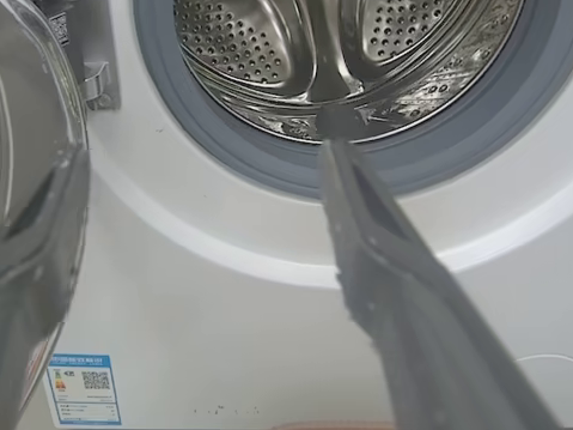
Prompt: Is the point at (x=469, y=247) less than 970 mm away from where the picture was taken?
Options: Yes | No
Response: Yes

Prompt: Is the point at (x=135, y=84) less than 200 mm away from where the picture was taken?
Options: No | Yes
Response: No

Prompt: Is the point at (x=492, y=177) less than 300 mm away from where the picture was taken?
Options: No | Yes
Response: No

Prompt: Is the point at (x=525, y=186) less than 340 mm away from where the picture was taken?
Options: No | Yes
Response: No

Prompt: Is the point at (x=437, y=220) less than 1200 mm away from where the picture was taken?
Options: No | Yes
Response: Yes

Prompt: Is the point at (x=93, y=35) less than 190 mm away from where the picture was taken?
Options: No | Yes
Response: No

